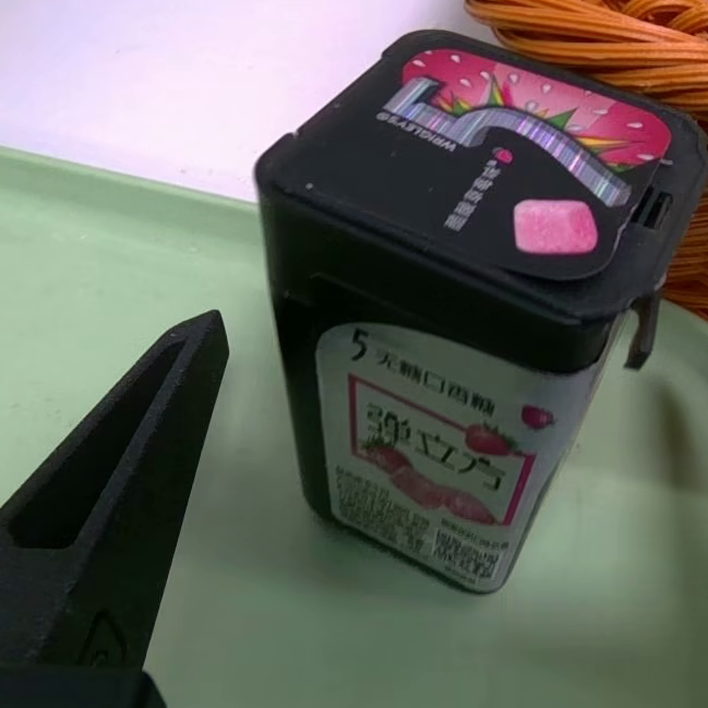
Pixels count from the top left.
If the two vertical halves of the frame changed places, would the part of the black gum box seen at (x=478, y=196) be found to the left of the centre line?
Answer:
Yes
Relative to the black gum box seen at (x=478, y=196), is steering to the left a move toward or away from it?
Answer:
Away from
